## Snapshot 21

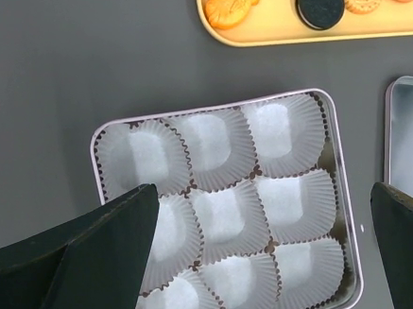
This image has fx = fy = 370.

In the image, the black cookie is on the right.
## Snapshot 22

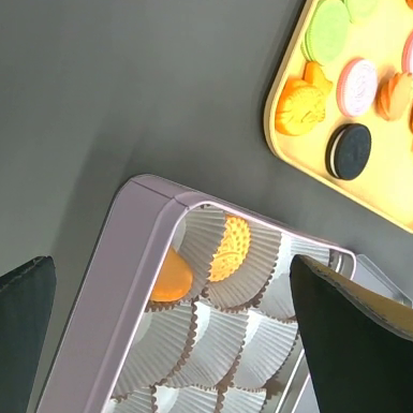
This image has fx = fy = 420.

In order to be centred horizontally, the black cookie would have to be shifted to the left.
